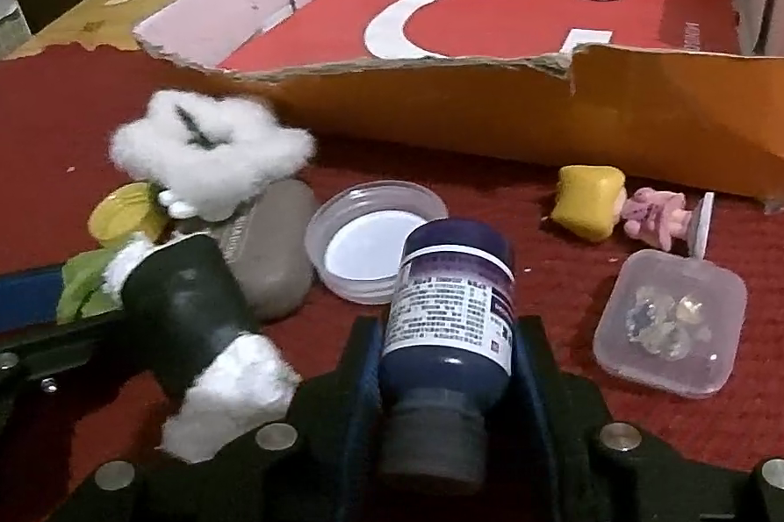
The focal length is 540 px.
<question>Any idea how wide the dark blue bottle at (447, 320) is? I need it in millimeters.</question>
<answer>27 millimeters</answer>
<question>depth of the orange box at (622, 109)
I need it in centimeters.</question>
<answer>13.9 centimeters</answer>
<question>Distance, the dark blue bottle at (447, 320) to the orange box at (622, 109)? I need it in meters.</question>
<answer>0.076 meters</answer>
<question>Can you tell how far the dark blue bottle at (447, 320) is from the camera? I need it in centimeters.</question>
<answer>10.5 centimeters</answer>
